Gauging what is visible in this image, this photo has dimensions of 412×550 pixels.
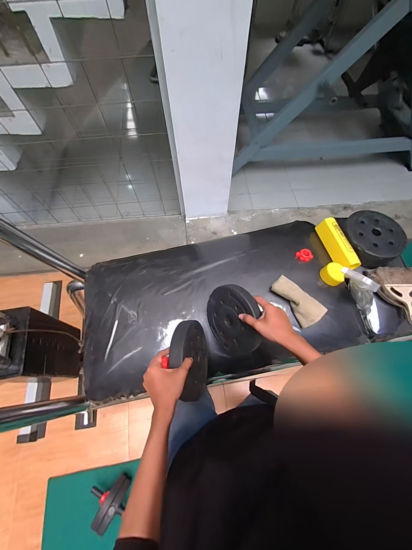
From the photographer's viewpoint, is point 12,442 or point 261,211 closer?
point 12,442

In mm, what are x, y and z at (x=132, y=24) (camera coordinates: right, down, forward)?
(-386, -1317, 1216)

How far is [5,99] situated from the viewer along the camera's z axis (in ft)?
3.367

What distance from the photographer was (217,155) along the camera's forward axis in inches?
44.70

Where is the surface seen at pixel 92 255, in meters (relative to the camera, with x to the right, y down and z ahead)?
(-0.728, -0.125, 1.488)

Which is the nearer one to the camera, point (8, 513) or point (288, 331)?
point (288, 331)

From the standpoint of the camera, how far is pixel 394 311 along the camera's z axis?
0.711 metres

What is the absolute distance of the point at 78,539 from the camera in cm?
97.7

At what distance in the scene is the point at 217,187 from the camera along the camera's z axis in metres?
1.336

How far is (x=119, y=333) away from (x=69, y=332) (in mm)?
366

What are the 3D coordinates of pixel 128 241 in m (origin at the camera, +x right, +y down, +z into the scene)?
(-0.514, -0.221, 1.540)

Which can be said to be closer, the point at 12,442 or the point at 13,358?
the point at 13,358

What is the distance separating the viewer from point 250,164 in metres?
2.091

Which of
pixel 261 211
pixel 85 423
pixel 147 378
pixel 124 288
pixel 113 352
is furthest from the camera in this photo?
pixel 261 211

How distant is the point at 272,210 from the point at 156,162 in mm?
1362

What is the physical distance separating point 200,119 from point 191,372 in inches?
39.01

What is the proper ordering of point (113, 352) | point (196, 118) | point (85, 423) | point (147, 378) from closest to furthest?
point (147, 378) → point (113, 352) → point (196, 118) → point (85, 423)

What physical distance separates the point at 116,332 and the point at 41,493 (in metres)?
0.950

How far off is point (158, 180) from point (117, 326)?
2.008m

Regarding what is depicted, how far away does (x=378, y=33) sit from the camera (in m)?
1.309

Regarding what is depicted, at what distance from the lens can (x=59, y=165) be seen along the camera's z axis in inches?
77.52

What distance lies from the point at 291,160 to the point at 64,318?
2.154 m

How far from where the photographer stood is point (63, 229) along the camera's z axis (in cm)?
145.0
